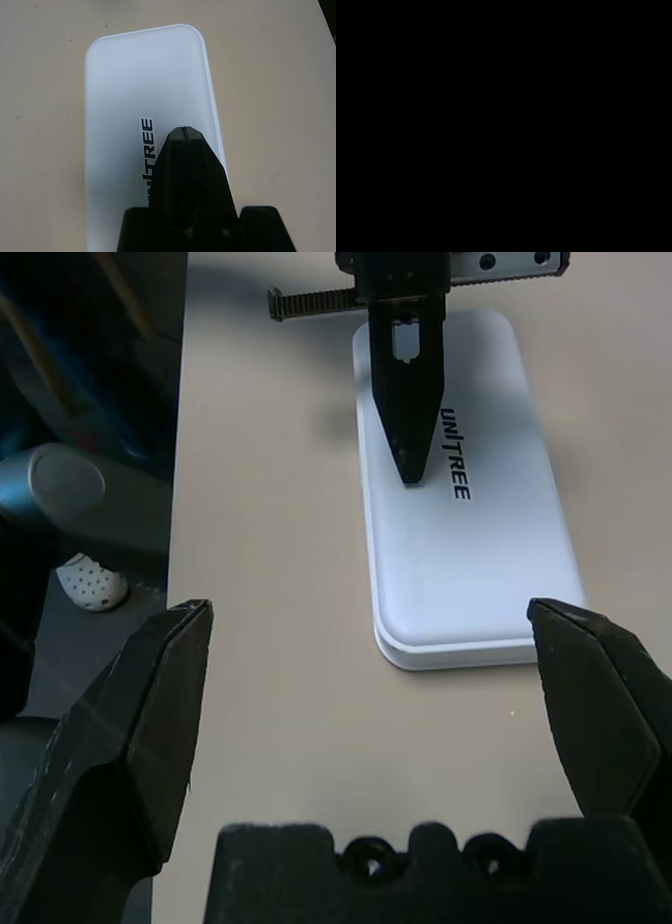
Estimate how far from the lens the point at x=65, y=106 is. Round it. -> 0.16 meters
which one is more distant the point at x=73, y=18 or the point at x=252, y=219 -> the point at x=73, y=18
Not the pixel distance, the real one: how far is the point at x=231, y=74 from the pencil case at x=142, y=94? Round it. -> 0.06 meters
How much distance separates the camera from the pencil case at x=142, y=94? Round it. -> 0.14 meters
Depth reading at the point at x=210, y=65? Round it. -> 0.15 meters
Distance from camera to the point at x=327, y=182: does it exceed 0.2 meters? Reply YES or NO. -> NO
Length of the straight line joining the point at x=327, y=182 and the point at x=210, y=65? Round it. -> 0.10 meters
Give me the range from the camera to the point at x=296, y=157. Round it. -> 0.13 meters
